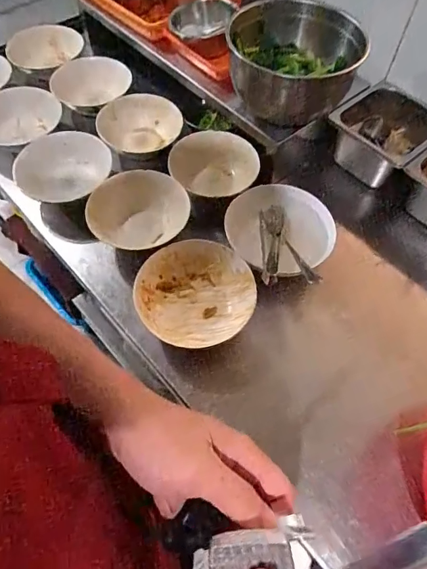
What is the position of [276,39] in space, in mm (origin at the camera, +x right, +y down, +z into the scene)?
(108, -420, 716)

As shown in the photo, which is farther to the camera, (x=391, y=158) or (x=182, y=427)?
(x=391, y=158)

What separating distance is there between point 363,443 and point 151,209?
0.465 m

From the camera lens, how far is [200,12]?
78.7cm

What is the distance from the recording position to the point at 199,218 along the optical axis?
69.7 cm

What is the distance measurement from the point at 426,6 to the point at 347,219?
374mm

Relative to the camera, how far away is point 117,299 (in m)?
0.670

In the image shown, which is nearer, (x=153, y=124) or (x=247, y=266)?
(x=247, y=266)

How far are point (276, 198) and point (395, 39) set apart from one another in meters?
0.379

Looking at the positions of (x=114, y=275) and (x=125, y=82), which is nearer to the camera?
(x=114, y=275)

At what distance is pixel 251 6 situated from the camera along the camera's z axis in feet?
2.219

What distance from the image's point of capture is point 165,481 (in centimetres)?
26.1

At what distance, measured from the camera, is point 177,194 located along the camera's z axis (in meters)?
0.695

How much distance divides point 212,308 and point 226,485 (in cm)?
38.7

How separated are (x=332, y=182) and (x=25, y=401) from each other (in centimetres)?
70.6

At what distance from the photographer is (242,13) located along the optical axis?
674 millimetres

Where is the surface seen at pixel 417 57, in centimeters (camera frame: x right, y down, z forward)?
(36.6, -40.8, 75.0)

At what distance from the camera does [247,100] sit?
0.731 metres

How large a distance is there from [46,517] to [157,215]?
0.503 m

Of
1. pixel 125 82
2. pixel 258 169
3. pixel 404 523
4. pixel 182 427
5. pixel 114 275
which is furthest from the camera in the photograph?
pixel 125 82

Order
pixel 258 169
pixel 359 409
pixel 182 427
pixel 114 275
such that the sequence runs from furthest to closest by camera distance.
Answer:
pixel 258 169 > pixel 114 275 > pixel 359 409 > pixel 182 427

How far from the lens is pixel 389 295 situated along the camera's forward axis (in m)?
0.671

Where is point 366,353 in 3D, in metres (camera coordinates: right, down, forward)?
(0.218, 0.097, 0.615)
